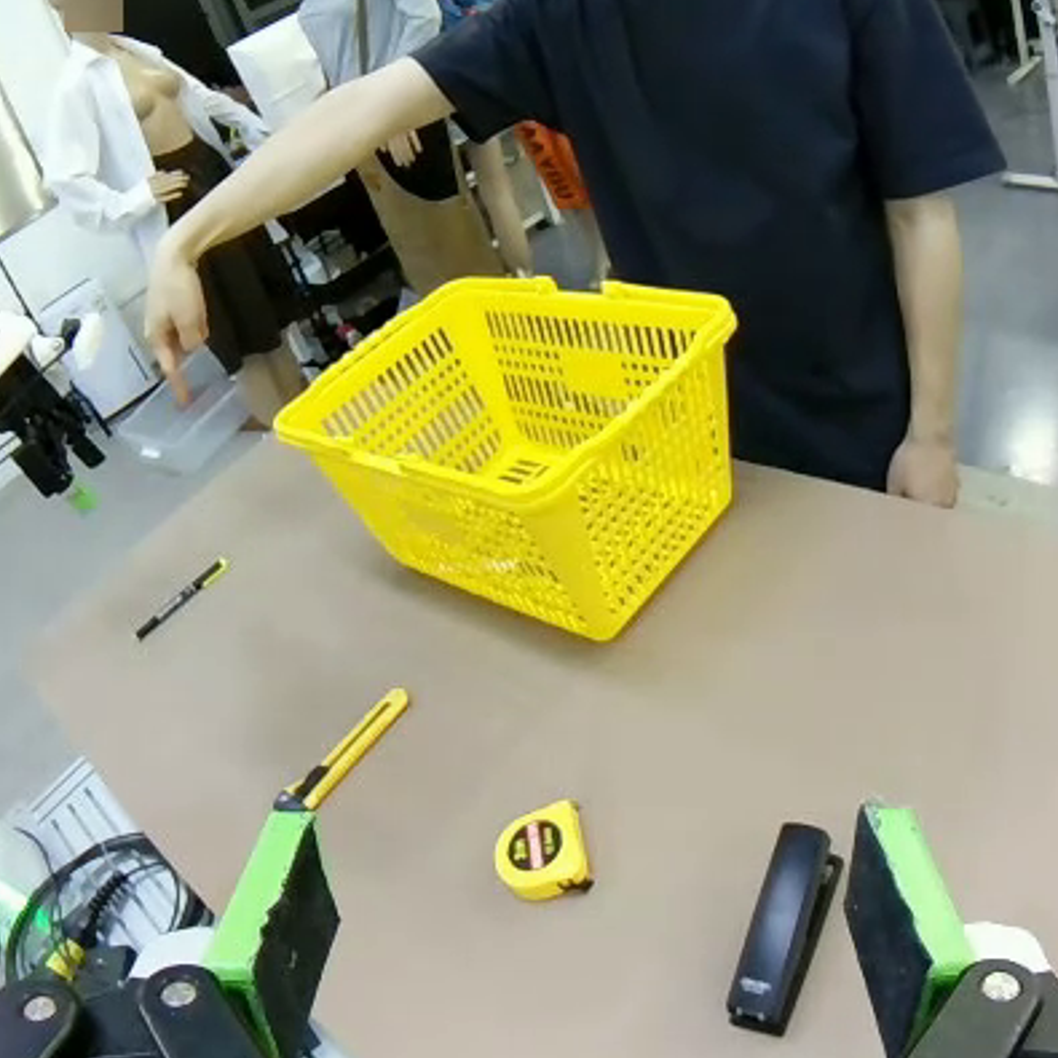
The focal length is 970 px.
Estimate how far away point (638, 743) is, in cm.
68.2
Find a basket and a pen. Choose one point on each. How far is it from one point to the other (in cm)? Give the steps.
Basket: at (520, 435), depth: about 99.7 cm
Pen: at (218, 569), depth: about 104.1 cm
Offset across the image: about 37.3 cm
Depth offset = 104.1 - 99.7 = 4.4 cm
Straight-line distance = sqrt(offset across the image^2 + depth offset^2) = sqrt(37.3^2 + 4.4^2) = 37.6 cm
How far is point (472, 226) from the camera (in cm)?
232.1
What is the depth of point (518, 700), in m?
0.75
